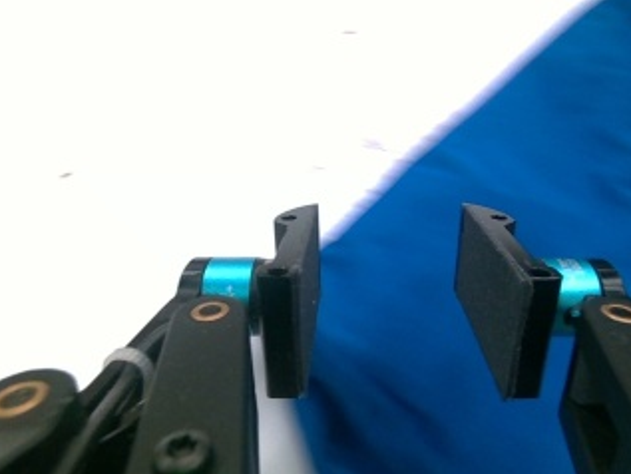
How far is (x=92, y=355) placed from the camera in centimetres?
15.8

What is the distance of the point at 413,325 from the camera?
0.151 metres

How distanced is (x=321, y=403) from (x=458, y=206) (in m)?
0.099

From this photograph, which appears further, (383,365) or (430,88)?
(430,88)

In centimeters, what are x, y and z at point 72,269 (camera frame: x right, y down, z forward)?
(-9.7, 1.3, 18.1)

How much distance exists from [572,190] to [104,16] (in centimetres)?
31.3

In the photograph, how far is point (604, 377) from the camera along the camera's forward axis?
0.192 feet

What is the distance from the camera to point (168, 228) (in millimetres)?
189

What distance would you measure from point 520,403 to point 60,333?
0.160 meters

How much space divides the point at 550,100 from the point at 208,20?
0.727 feet

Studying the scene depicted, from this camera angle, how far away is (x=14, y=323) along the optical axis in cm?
16.8

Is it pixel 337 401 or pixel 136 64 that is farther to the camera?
pixel 136 64

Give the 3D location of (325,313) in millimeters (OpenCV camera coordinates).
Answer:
(4, 28, 158)

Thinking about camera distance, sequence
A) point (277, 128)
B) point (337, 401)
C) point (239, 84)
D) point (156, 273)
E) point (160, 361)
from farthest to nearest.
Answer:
1. point (239, 84)
2. point (277, 128)
3. point (156, 273)
4. point (337, 401)
5. point (160, 361)

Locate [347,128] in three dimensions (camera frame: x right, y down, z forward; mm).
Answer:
(17, -55, 219)

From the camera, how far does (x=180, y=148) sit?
219 mm

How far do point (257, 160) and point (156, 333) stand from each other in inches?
5.60

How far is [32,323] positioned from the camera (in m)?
0.168

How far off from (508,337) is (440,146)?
0.460ft

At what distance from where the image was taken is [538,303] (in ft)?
0.248

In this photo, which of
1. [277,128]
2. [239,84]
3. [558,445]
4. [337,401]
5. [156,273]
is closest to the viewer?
[558,445]

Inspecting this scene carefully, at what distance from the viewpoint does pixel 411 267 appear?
0.165 metres

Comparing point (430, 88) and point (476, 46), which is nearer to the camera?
point (430, 88)
